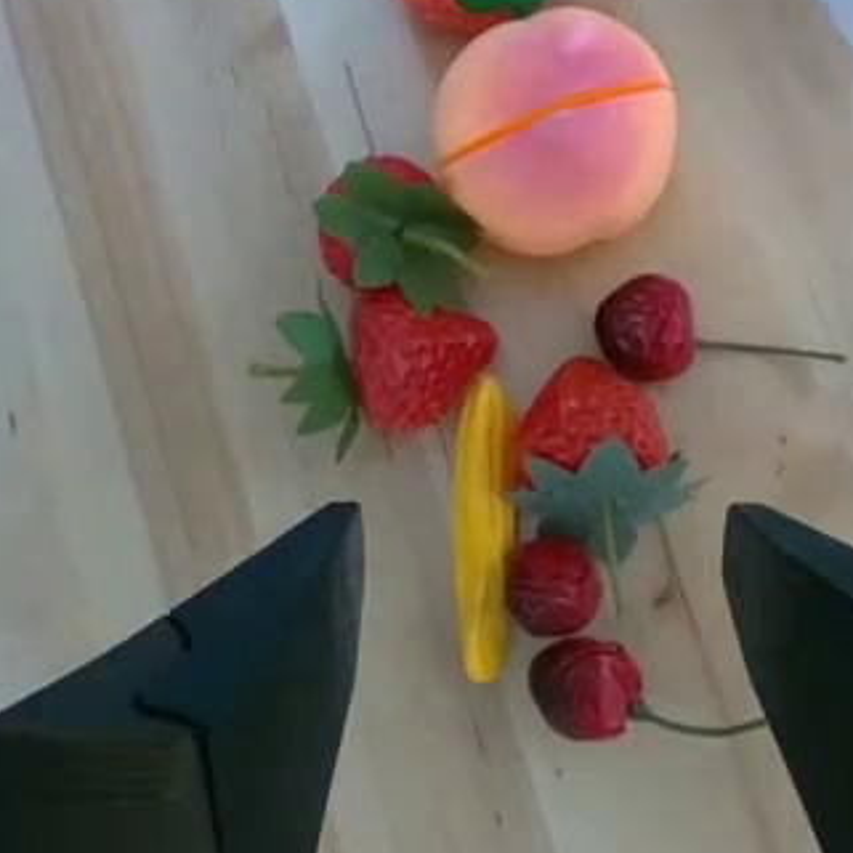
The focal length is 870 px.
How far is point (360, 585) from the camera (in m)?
0.100
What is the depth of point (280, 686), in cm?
7.1
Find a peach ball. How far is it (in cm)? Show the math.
Position in the image: (556, 102)
Edge pixels: (442, 166), (673, 95)
Size in the image = √((673 - 442)² + (166 - 95)²) = 242 px
Real size ≈ 5.0 cm
Distance from the camera = focal length · real size / size in the image = 870 · 5.0 / 242 = 18.0 cm
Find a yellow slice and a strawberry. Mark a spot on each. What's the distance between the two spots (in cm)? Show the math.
Yellow slice: pixel (484, 519), depth ≈ 18.7 cm
Strawberry: pixel (415, 360), depth ≈ 18.2 cm
Gap across the image ≈ 3.7 cm
Depth gap = 18.7 - 18.2 = 0.5 cm
Total distance = √(gap across the image² + depth gap²) = √(3.7² + 0.5²) = 3.7 cm
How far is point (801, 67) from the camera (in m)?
0.212
